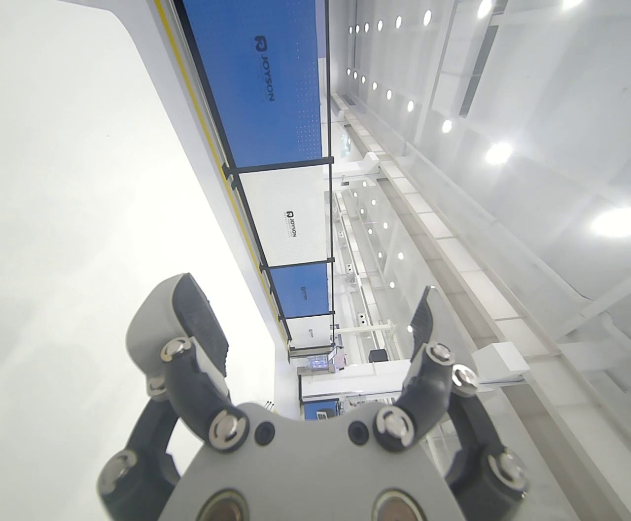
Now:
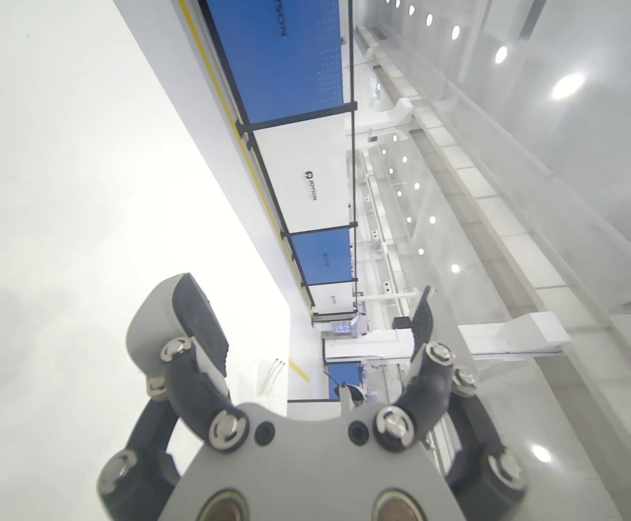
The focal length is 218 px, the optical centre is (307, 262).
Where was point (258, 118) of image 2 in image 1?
[243, 163]
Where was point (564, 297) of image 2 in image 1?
[519, 328]
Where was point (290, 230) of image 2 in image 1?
[269, 263]
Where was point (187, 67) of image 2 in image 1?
[181, 117]
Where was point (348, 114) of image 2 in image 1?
[326, 166]
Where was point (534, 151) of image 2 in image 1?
[478, 202]
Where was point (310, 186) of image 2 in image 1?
[290, 224]
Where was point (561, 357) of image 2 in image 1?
[524, 385]
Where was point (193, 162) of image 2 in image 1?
[203, 215]
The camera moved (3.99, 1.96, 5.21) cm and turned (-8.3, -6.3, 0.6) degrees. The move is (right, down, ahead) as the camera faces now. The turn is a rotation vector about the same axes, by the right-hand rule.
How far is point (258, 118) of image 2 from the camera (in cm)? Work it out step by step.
In image 1: (243, 163)
Lens distortion: small
With the camera's turn undone = (243, 163) rotated by (8.3, 6.3, -0.6) degrees = (263, 126)
Parallax in y = 126 - 118 = 8 px, too small to triangulate
Depth ~ 167.1 cm
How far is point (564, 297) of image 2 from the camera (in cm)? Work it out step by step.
In image 1: (519, 328)
Lens distortion: small
With the camera's turn undone = (519, 328) rotated by (8.3, 6.3, -0.6) degrees = (563, 298)
Parallax in x = 563 - 564 = -1 px, too small to triangulate
Depth ~ 242.2 cm
